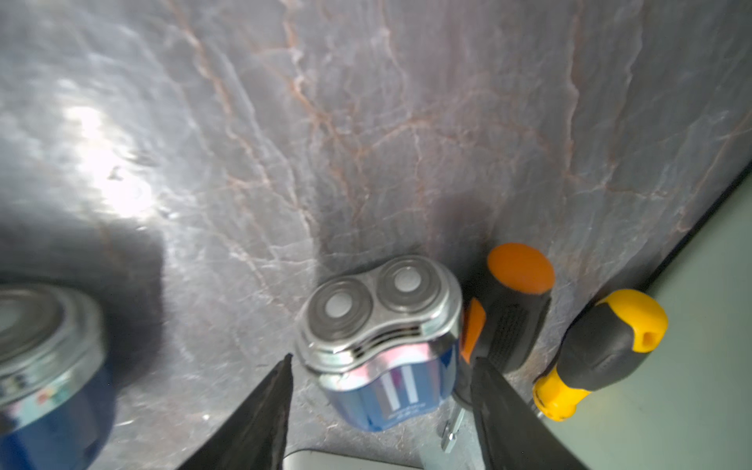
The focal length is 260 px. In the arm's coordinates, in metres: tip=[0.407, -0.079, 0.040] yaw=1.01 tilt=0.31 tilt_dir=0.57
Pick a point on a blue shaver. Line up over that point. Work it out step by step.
Blue shaver: at (390, 386)
Where the gripper would land: (379, 376)
Offset right in the image ≈ 0.001 m
Offset up in the image ≈ 0.008 m, ignoring height (the point only appears below the landing spot because of the viewpoint)
Image right, in the arm's axes = (cos(yaw), sin(yaw)) = (cos(1.01), sin(1.01)) = (0.532, 0.847)
Image up, in the arm's axes = (-sin(yaw), cos(yaw)) = (-0.847, 0.532)
Move = offset right × image right + offset up × image up = 0.001 × (0.532, 0.847) + 0.008 × (-0.847, 0.532) = (-0.006, 0.005) m
New position = tip + move = (0.407, -0.079) + (-0.006, 0.005) = (0.401, -0.074) m
Distance to move = √((-0.006)² + 0.005²) = 0.008 m
Lined up before moving (within 0.02 m)? 0.008 < 0.02, so yes
